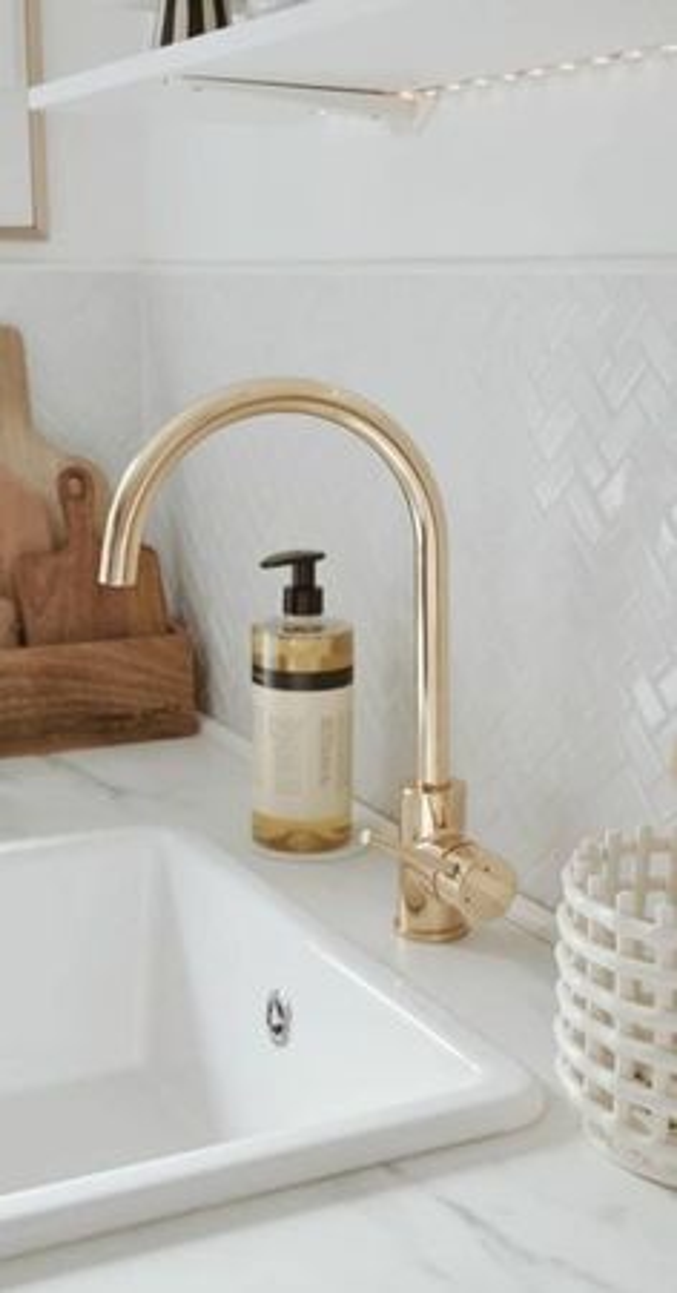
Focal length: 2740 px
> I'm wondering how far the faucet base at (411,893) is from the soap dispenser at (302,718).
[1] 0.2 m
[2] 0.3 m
1
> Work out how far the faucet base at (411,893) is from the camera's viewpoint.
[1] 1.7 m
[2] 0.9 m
1
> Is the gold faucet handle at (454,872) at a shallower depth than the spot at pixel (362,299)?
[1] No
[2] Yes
2
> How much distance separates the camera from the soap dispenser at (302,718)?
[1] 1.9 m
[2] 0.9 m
1
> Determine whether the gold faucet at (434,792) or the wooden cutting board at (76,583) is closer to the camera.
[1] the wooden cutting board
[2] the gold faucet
2
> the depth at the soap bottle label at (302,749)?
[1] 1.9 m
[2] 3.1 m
1
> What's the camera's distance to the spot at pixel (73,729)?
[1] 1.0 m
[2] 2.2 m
2
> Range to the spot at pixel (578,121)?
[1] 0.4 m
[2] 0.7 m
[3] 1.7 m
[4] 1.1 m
3
